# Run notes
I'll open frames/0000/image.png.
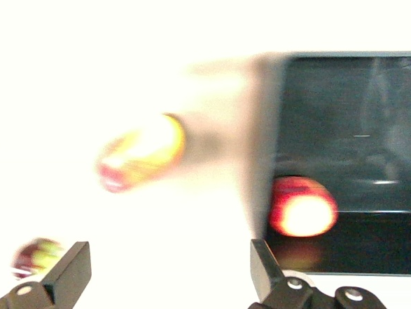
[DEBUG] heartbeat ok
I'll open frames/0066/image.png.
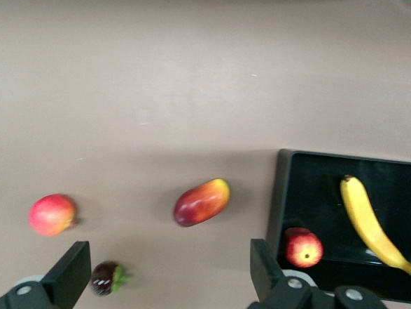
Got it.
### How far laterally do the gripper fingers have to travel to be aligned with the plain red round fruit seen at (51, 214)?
left by 251 millimetres

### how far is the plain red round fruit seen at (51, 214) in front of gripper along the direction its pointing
337 millimetres

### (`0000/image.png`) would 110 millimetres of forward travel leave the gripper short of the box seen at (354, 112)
yes

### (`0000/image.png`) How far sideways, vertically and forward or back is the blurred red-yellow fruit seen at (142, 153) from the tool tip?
left by 43 millimetres, up by 39 millimetres, forward by 142 millimetres

